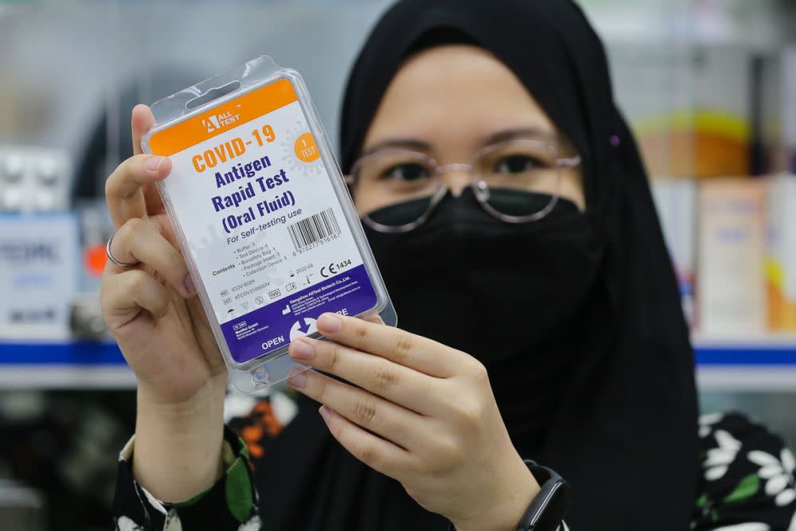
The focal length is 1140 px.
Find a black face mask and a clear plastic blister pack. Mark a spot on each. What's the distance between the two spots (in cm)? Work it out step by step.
Black face mask: at (489, 275), depth ~ 66.9 cm
Clear plastic blister pack: at (261, 216), depth ~ 53.0 cm
Difference across the image ~ 12.1 cm
Depth difference = 66.9 - 53.0 = 13.9 cm
Total distance = sqrt(difference across the image**2 + depth difference**2) = sqrt(12.1**2 + 13.9**2) = 18.4 cm
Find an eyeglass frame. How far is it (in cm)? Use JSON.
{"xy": [473, 184], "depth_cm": 67.0}
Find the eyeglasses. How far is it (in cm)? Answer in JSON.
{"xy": [485, 183], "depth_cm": 67.2}
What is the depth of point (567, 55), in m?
0.71
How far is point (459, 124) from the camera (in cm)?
66.4
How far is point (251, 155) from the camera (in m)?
0.53
